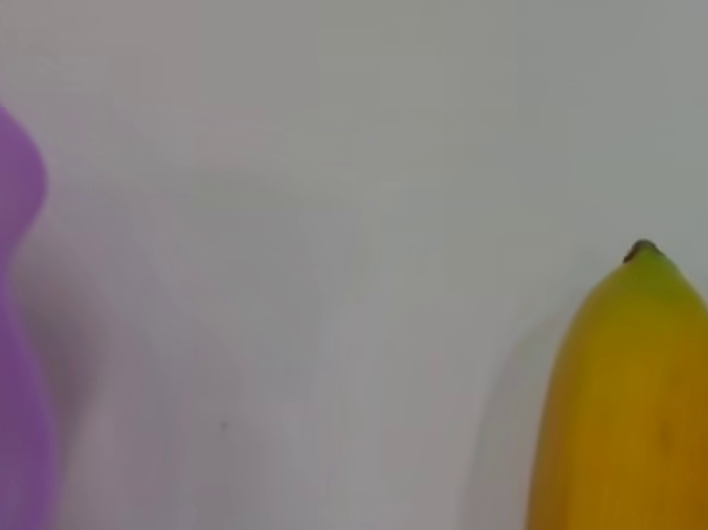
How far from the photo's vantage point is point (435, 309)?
0.929ft

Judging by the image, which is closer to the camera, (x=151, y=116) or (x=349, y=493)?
(x=349, y=493)

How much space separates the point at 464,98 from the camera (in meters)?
0.33

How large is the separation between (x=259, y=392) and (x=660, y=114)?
0.457 ft

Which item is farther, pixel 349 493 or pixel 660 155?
pixel 660 155

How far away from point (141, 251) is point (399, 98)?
0.273 feet

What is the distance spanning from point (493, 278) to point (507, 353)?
0.02 metres

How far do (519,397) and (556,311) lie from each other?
0.087 ft

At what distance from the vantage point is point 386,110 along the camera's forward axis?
1.053 feet

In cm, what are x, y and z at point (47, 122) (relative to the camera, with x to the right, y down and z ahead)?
(-7.8, -3.7, 31.3)

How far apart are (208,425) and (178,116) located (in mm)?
91

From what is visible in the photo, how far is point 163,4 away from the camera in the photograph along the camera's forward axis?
34.2cm

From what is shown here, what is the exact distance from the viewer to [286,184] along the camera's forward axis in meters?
0.30

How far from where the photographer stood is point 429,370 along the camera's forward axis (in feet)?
0.90

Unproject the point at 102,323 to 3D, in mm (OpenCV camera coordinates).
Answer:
(-57, 13, 278)

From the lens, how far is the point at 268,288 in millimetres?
285

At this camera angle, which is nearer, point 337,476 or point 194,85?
point 337,476

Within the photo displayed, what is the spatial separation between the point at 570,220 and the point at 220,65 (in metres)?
0.11

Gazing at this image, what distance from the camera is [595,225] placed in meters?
0.30

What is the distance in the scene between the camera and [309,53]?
0.33 metres

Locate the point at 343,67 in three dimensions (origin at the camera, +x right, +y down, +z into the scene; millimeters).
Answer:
(-3, -55, 330)
